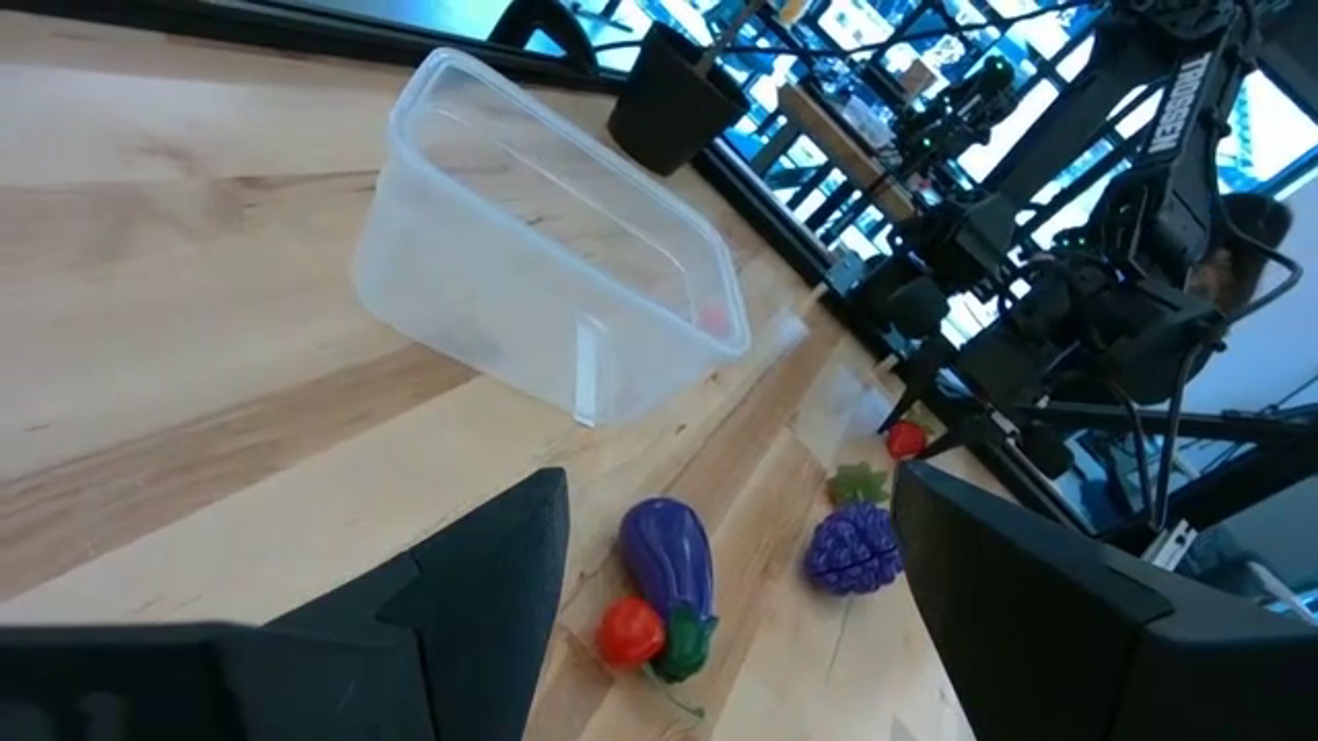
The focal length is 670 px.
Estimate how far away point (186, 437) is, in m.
0.20
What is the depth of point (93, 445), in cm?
18.6
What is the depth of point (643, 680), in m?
0.26
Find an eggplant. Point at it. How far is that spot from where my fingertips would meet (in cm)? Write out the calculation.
Where the fingertips would meet: at (727, 494), depth ~ 11.0 cm
Eggplant: at (666, 542), depth ~ 27.8 cm
Ahead = object depth - fingertip depth = 27.8 - 11.0 = 16.8 cm
Right of the fingertips ~ -1.0 cm
Down from the fingertips ~ 5.0 cm
Straight-line distance = sqrt(ahead**2 + right**2 + down**2) = sqrt(16.8**2 + (-1.0)**2 + 5.0**2) = 17.6 cm
